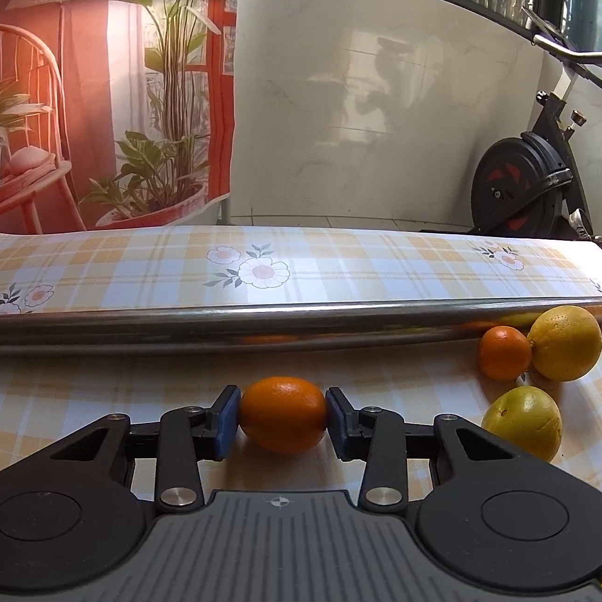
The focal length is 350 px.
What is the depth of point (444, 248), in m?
0.320
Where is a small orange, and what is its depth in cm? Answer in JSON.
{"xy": [283, 411], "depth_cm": 13.1}
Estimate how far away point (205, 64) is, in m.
0.704
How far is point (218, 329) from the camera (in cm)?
18.6
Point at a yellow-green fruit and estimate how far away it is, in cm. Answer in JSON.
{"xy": [524, 415], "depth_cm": 13.0}
